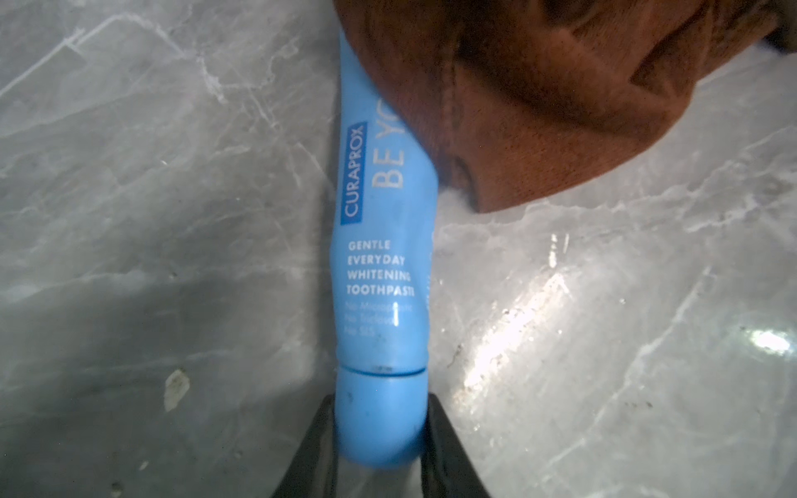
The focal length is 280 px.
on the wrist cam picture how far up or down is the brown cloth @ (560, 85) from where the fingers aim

up 9.2 centimeters

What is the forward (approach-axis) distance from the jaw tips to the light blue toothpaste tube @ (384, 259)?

about 1.2 centimeters

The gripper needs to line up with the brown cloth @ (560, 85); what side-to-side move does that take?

right 5.4 centimeters

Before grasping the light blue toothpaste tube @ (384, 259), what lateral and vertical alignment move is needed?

left 0.1 centimeters / up 4.8 centimeters

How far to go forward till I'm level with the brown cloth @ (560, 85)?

about 3.7 centimeters

